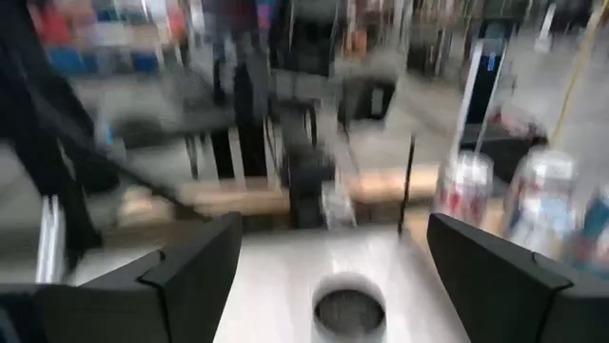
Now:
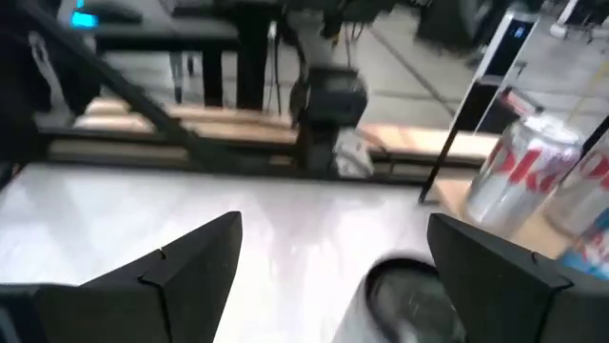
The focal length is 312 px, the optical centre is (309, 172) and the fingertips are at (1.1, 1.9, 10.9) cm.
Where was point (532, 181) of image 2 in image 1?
[464, 209]
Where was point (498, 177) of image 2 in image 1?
[441, 210]
